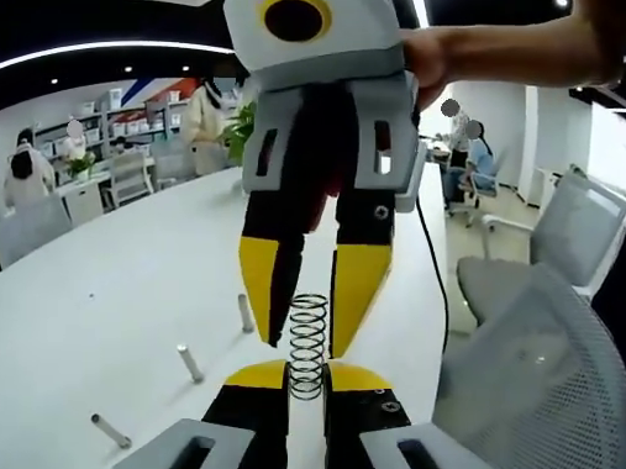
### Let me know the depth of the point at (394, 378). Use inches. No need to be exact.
10 in

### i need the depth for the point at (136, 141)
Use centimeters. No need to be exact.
412 cm

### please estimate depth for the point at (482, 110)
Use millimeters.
3884 mm

